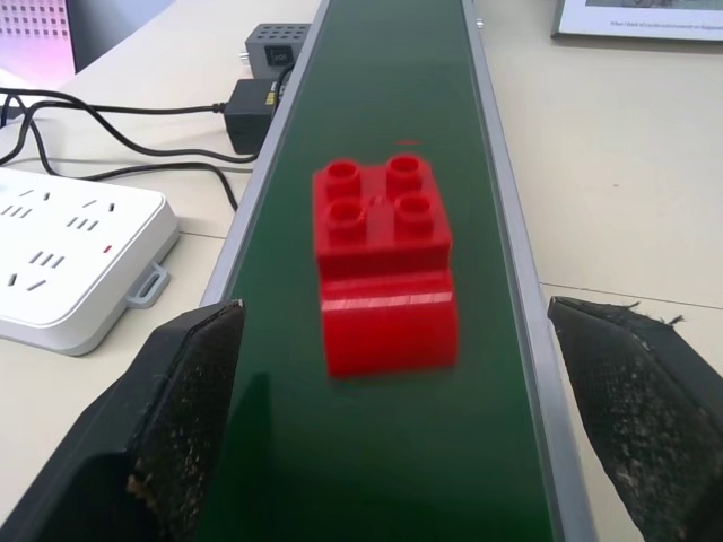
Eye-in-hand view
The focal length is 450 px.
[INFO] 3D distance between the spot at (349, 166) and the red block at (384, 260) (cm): 3.5
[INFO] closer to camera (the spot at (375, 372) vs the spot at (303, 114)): spot at (375, 372)
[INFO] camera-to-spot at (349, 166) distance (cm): 13.0
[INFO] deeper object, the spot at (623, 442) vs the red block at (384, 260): red block at (384, 260)
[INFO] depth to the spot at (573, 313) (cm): 9.1
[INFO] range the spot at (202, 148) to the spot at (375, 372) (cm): 28.2
